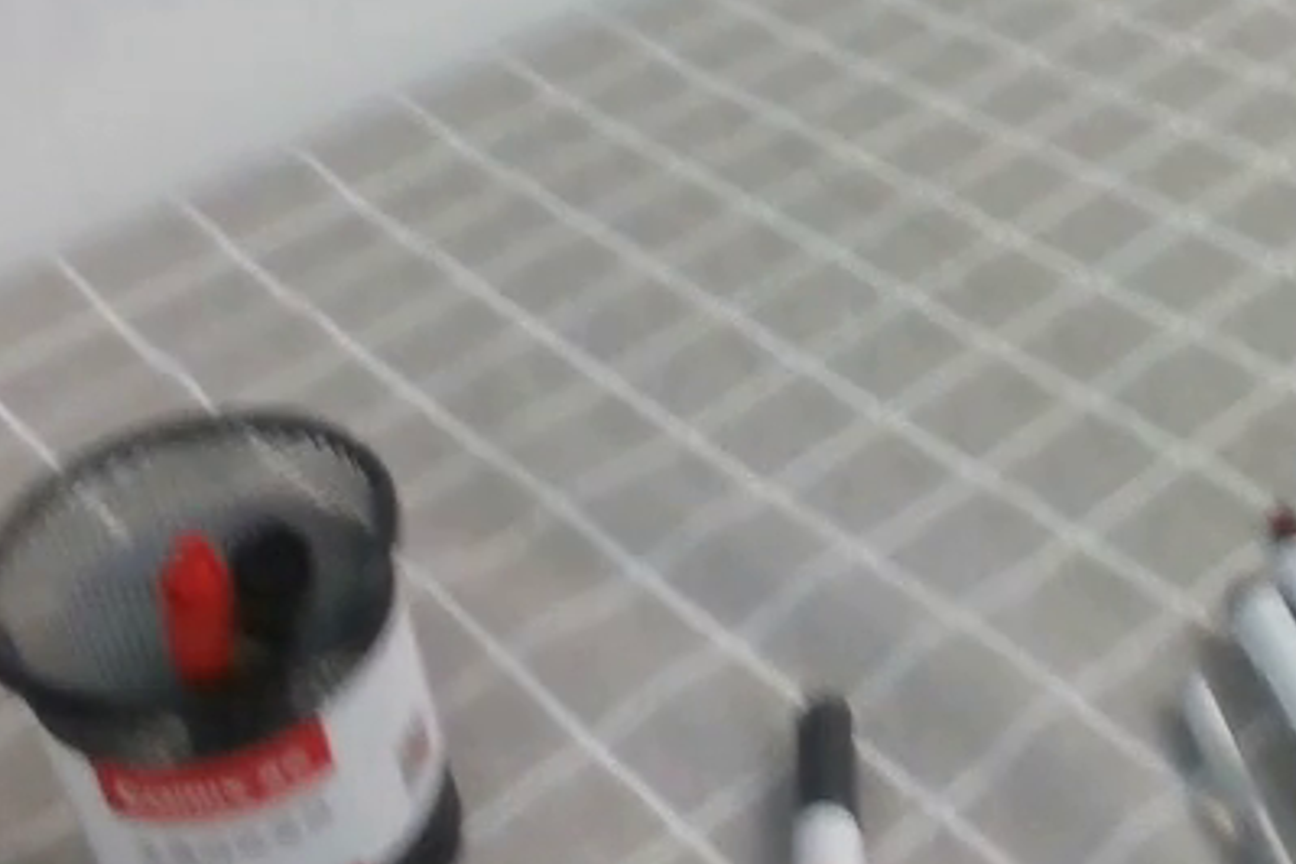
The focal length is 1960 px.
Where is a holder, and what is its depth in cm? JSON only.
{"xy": [206, 738], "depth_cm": 39.5}
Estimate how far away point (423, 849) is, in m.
0.441
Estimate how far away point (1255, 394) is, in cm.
56.5
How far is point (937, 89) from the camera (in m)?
0.705
